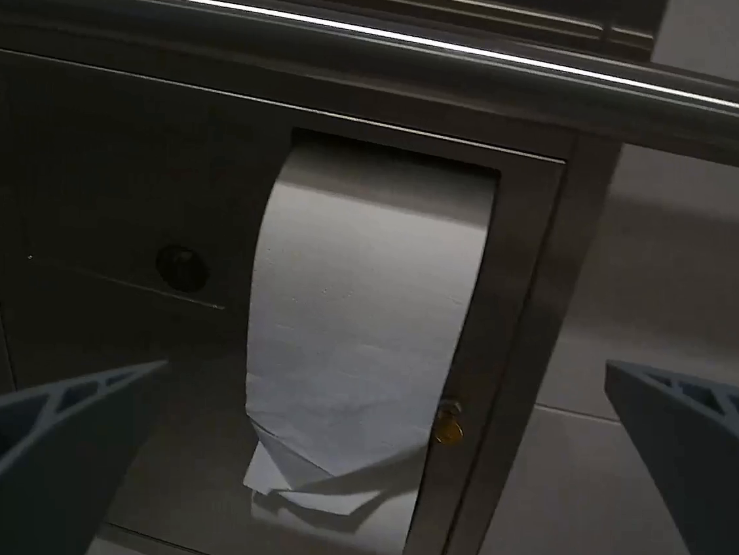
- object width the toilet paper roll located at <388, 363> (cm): 11.7
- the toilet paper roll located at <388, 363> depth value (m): 0.354
